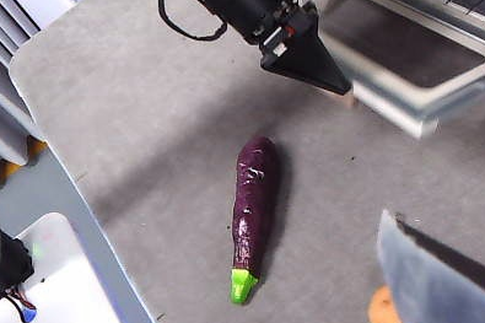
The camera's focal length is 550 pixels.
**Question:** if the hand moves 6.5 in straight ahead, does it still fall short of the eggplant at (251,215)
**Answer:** yes

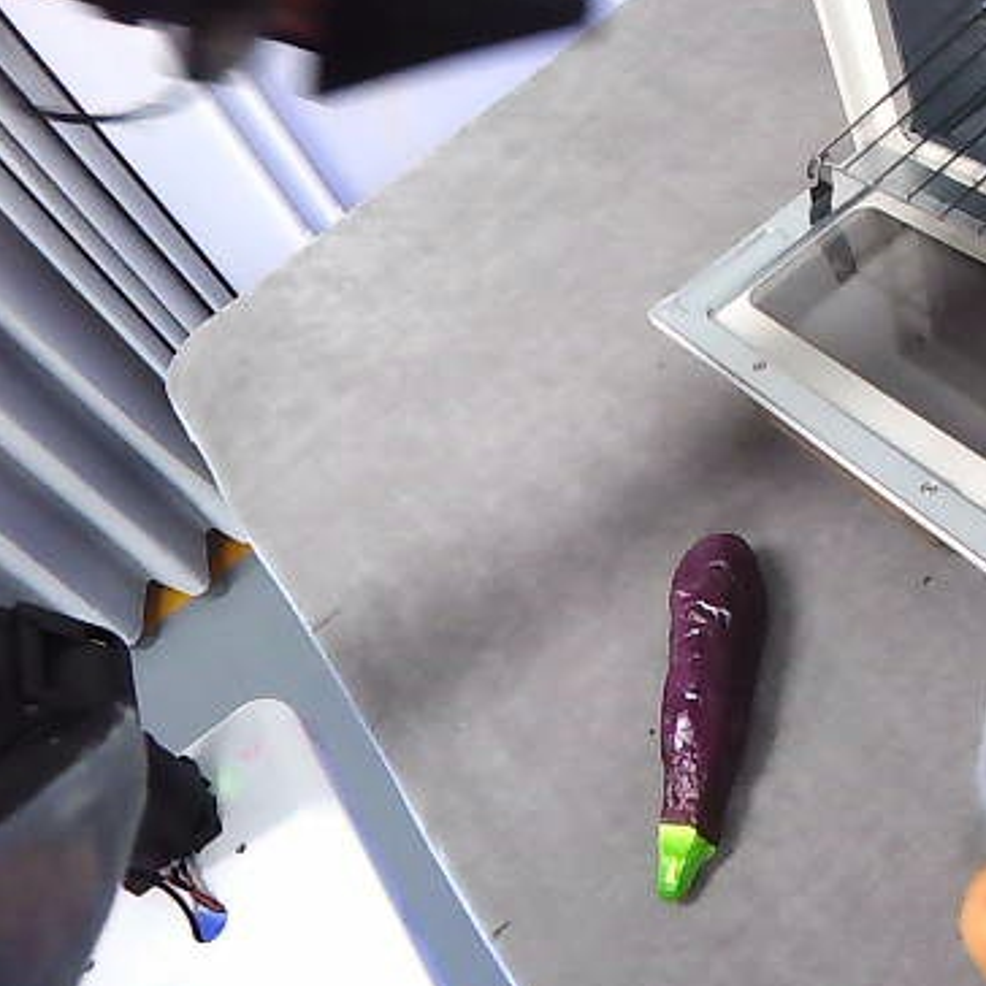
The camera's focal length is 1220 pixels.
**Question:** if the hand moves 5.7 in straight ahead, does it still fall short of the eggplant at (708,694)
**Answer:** yes

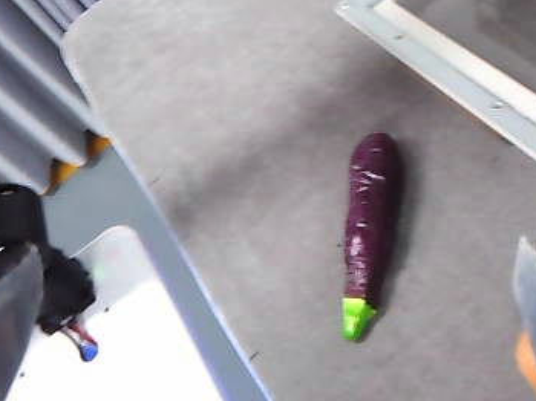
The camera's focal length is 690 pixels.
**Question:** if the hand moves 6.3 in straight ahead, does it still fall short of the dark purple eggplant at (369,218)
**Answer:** yes

